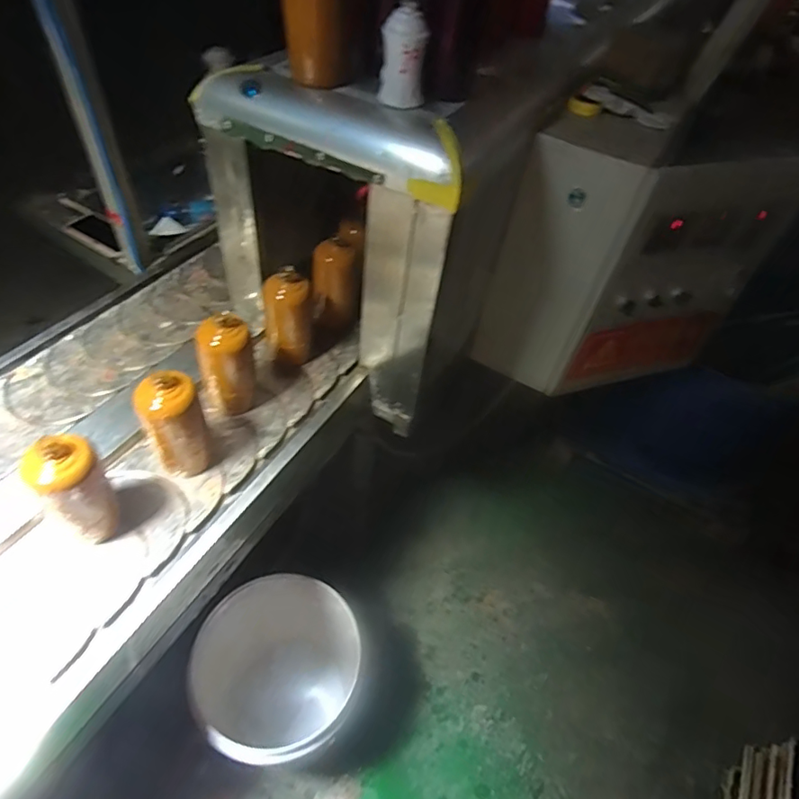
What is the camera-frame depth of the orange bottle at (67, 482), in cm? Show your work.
Edges: (38, 439), (114, 534)
Physical size across the line of sight ≈ 15.8 cm
Size in pixels = sqrt((114 - 38)^2 + (534 - 439)^2) = 122 px
Focal length ≈ 530 px
Distance = focal length * physical size / size in pixels = 530 * 15.8 / 122 = 68.6 cm
